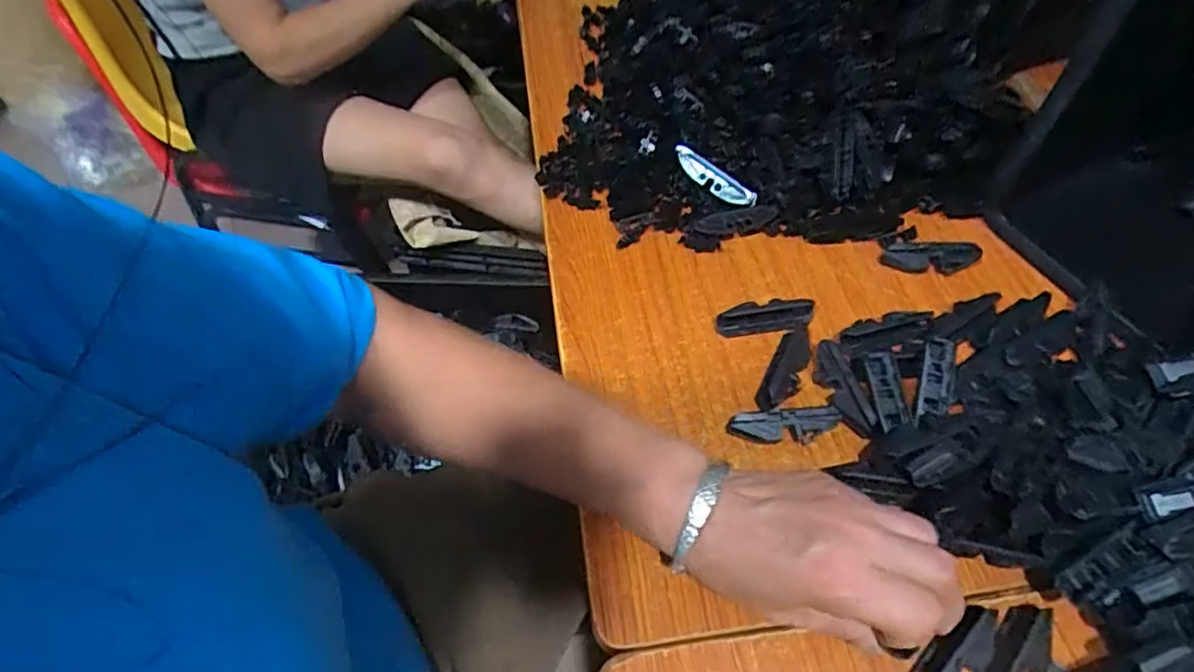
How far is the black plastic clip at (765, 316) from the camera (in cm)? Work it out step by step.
Endpoints: (715, 323), (814, 311)
Physical size ≈ 7.4 cm
Size in the image = √((814 - 715)² + (323 - 311)²) = 100 px
Focal length ≈ 630 px
Depth = focal length · physical size / size in the image = 630 · 7.4 / 100 = 46.6 cm
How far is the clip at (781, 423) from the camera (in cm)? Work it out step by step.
Endpoints: (726, 429), (842, 422)
Physical size ≈ 7.6 cm
Size in the image = √((842 - 726)² + (429 - 422)²) = 116 px
Depth = focal length · physical size / size in the image = 630 · 7.6 / 116 = 41.3 cm
